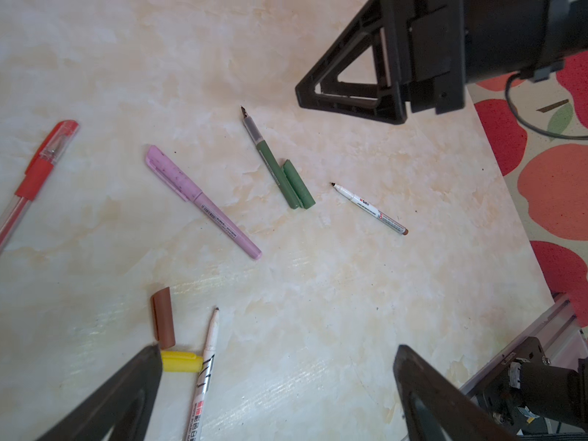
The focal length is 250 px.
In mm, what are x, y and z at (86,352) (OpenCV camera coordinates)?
(-147, 87, 166)

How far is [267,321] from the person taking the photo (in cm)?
23.7

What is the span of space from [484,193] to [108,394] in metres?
0.62

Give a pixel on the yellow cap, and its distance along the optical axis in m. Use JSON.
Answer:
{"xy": [179, 360], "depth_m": 0.184}

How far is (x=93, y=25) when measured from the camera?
0.723ft

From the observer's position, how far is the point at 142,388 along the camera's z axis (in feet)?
0.26

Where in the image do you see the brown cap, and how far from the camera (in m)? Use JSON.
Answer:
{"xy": [163, 319], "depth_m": 0.187}

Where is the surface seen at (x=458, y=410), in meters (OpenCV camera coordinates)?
(0.042, 0.045, 0.068)

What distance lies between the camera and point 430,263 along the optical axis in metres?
0.38

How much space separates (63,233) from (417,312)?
0.39 m

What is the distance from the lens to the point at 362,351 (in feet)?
0.93

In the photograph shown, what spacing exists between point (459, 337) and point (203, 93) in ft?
1.48

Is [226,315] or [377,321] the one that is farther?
[377,321]

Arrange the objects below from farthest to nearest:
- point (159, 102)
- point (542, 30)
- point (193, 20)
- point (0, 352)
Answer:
point (193, 20)
point (159, 102)
point (0, 352)
point (542, 30)

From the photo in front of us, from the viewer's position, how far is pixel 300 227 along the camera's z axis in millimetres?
282

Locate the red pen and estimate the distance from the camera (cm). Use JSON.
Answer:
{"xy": [6, 213], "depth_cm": 16.0}

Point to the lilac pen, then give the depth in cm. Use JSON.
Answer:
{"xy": [197, 199], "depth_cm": 22.2}

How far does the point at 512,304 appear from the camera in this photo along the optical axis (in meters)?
0.46

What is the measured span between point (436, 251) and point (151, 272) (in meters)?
0.39

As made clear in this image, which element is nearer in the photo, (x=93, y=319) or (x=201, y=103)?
(x=93, y=319)

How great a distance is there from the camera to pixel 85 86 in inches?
8.05
